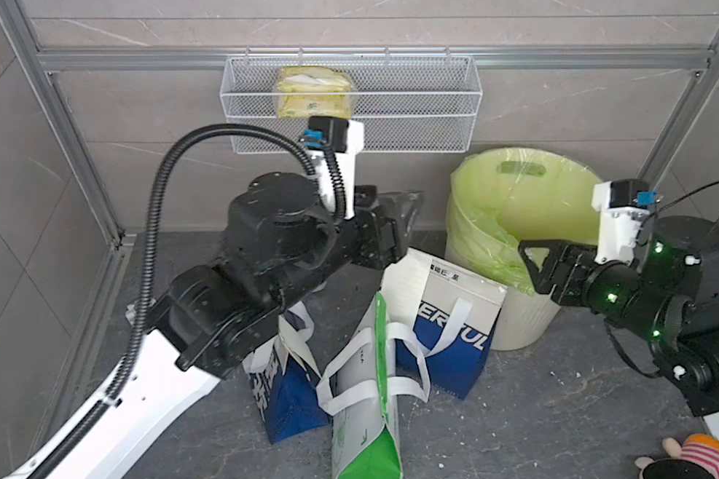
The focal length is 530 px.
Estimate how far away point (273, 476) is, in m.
0.877
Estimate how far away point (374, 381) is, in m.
0.709
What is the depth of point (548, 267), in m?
0.588
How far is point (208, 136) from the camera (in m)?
0.434
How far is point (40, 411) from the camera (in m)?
1.000
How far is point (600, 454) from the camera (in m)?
0.899
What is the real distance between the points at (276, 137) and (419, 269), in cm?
43.6
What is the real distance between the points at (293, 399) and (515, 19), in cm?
73.8
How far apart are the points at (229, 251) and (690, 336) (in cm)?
41.9
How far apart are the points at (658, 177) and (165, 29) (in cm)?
101.9
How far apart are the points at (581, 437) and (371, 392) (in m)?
0.452
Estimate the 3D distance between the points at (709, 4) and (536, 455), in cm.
80.5
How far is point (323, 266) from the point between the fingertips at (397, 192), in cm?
15.5
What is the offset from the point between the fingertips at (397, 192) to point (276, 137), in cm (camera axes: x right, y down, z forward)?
-11.8, -2.8, -12.6
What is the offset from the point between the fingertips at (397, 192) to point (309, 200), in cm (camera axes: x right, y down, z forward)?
-8.6, 3.4, -17.7
